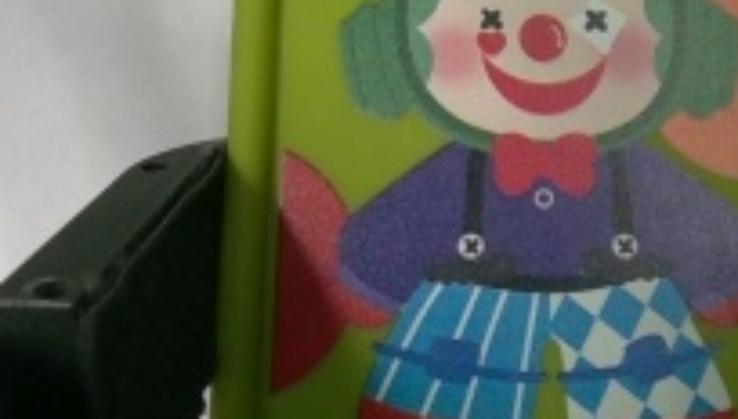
<question>I need to know: is the spot at (410,164) over 5 cm from the camera? Answer yes or no.</question>
<answer>Yes.</answer>
<question>How much distance separates the camera from the spot at (302,305)? Answer in cm. Tell me briefly.</question>
<answer>Around 8.1 cm.</answer>
<question>how far between the spot at (218,272) and the spot at (121,193)
Answer in cm. Tell me briefly.</question>
<answer>About 1.2 cm, straight-line.</answer>
<question>What is the depth value of the spot at (121,193)? Answer in cm. Tell me briefly.</question>
<answer>It's roughly 7.7 cm from the lens.</answer>
<question>Estimate, in the real 3D scene, the distance from the spot at (410,164) to the spot at (269,377). Answer in cm. Tell me briefly.</question>
<answer>They're about 2.5 cm apart.</answer>
